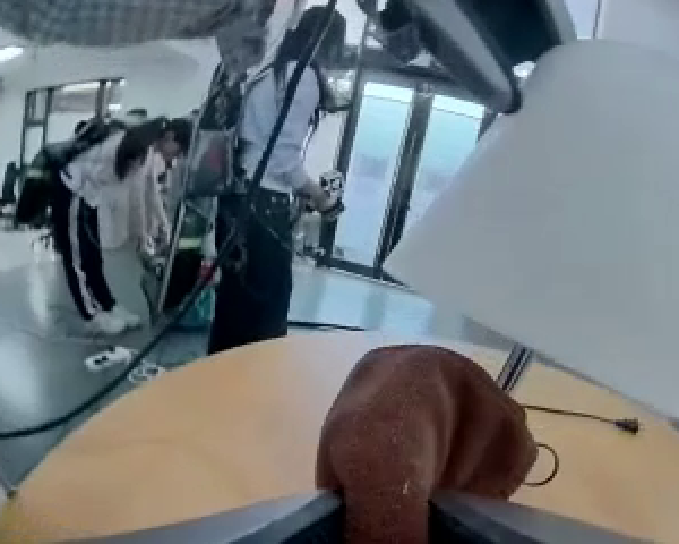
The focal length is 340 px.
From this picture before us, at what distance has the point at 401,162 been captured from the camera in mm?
3774

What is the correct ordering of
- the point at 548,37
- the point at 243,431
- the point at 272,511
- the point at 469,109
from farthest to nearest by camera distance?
the point at 469,109 > the point at 243,431 > the point at 548,37 > the point at 272,511

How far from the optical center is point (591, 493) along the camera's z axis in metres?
0.280

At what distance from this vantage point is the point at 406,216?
3868 mm

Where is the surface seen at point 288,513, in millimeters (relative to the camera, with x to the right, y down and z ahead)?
(-15, 63, 77)

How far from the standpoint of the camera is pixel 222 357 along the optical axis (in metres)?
0.492

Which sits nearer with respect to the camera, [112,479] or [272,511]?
[272,511]

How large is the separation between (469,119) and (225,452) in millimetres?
3993

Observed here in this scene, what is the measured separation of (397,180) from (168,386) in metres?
3.726

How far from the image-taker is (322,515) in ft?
0.253

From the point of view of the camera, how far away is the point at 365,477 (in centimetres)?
8.8

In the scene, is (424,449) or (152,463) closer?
(424,449)

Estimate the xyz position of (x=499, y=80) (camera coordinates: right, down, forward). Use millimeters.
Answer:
(85, -111, 170)

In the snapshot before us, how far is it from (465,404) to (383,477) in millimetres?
38

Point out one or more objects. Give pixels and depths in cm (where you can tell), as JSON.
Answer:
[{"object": "thin black cord", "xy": [625, 425]}, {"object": "shade", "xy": [582, 207]}, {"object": "cloth", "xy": [413, 434], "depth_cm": 9.3}]

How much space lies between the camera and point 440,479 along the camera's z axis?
93mm

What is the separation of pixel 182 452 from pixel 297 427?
12.6 cm

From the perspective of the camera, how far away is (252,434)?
13.37 inches
